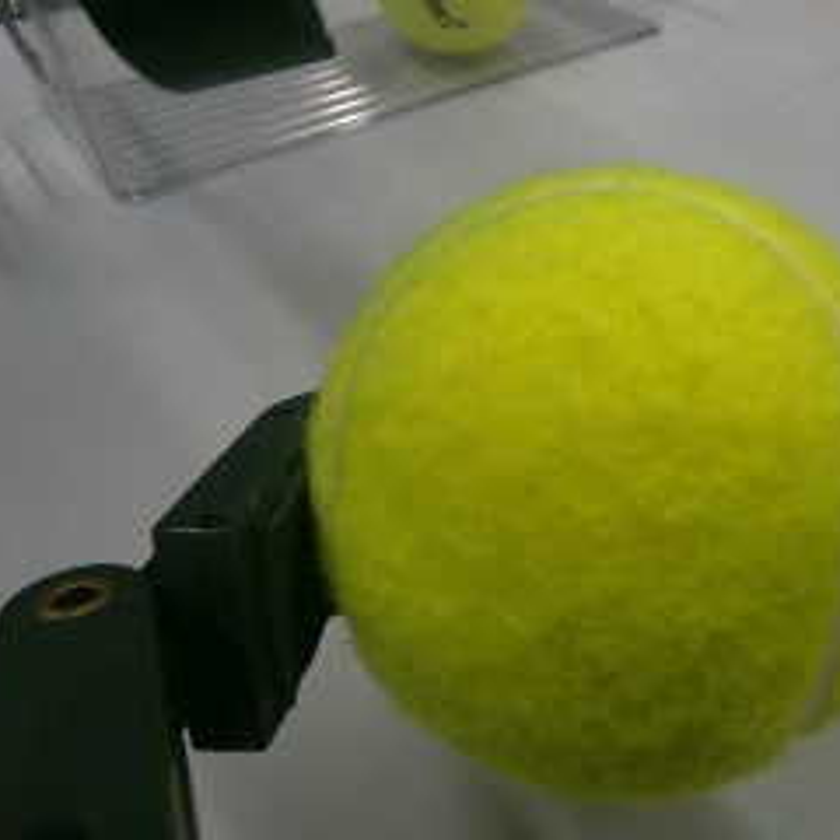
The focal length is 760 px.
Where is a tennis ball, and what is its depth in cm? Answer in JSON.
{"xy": [624, 435], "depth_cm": 4.8}
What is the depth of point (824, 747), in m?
0.128
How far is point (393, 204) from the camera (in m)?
0.242
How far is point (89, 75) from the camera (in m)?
0.227
